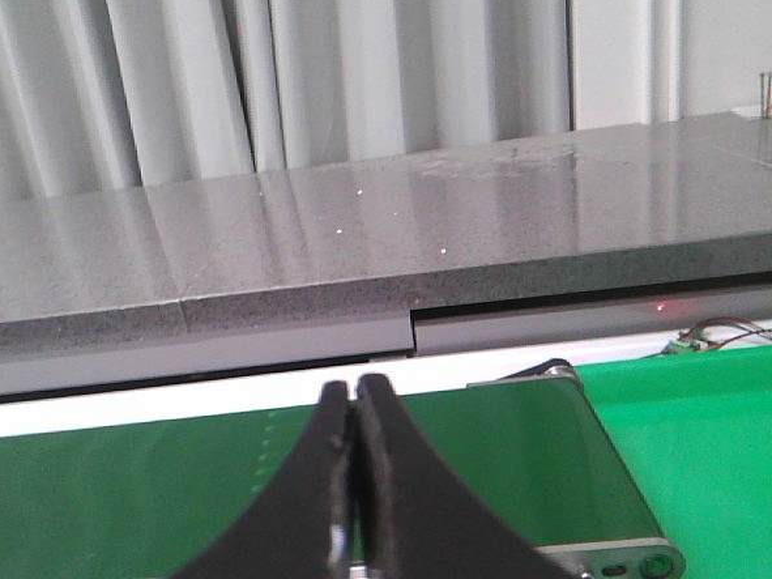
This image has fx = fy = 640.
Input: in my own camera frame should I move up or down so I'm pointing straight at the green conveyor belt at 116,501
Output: down
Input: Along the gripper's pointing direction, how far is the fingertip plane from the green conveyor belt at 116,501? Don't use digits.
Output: twenty-one centimetres
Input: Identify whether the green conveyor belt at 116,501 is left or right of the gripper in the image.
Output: left
